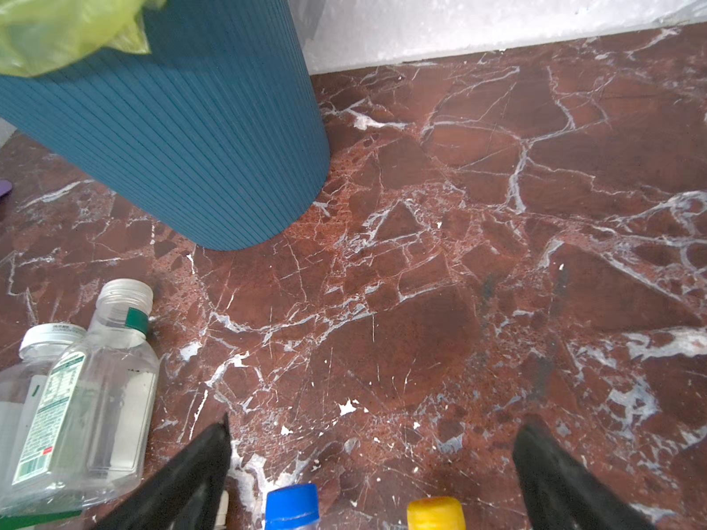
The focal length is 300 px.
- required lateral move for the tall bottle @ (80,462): Left
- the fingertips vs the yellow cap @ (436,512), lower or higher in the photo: Higher
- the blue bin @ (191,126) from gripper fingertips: 20.5 cm
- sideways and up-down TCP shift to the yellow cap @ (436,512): Right by 3.7 cm, down by 8.7 cm
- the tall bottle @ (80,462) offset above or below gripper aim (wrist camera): Down by 10.6 cm
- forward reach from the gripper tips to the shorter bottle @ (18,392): 10.1 cm
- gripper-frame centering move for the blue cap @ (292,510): Left by 4.1 cm, down by 10.1 cm
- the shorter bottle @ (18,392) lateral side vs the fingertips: Left
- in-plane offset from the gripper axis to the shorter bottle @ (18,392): Left by 26.0 cm, down by 9.1 cm
